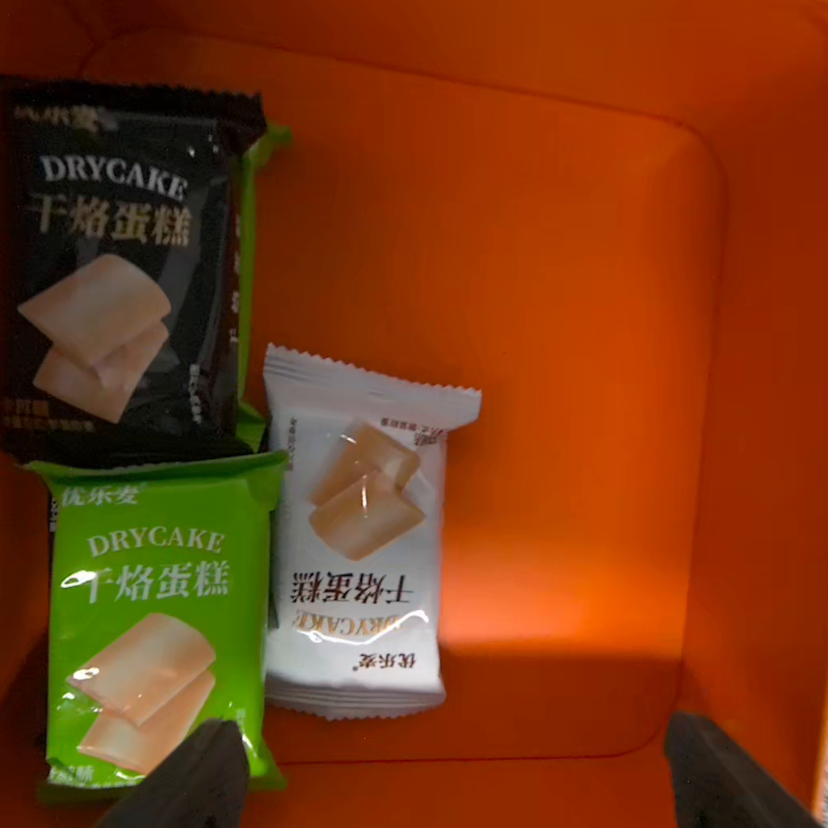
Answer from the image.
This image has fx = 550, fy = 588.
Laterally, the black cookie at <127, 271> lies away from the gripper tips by 7 centimeters to the left.
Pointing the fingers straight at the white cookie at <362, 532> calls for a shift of 2 centimeters to the left and 0 centimeters up.
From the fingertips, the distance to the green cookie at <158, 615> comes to 7 centimeters.
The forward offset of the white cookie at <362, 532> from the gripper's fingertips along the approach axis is 5 centimeters.
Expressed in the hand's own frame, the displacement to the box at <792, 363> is 9 centimeters to the right, 4 centimeters up and 7 centimeters forward.
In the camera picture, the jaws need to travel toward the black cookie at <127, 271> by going up.
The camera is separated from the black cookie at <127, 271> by 11 centimeters.
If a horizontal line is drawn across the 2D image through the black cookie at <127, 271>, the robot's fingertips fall below it.
